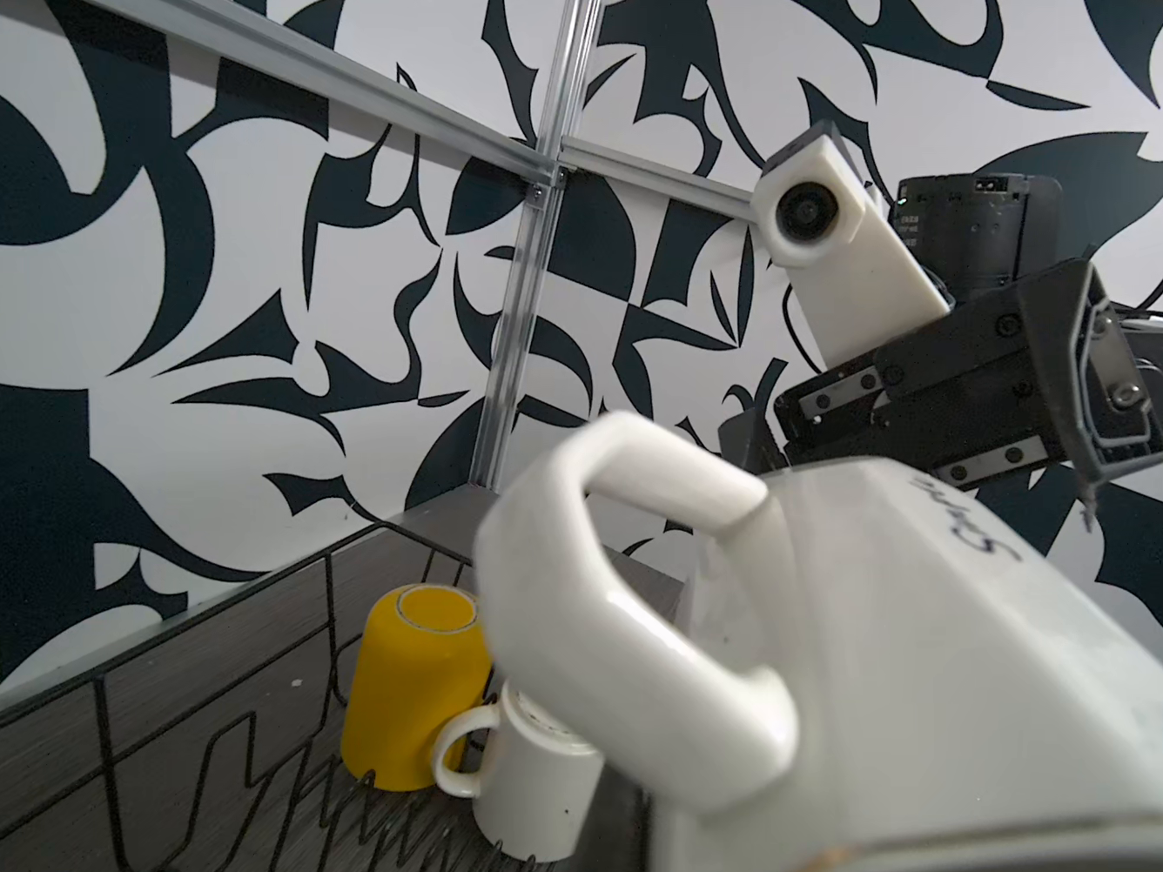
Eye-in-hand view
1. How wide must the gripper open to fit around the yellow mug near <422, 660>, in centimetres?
7.6 centimetres.
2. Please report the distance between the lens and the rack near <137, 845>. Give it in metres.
0.320 metres.
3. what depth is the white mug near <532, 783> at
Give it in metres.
0.336 metres.
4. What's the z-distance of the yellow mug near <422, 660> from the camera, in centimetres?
34.2 centimetres.
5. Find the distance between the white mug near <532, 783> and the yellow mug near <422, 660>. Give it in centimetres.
9.3 centimetres.
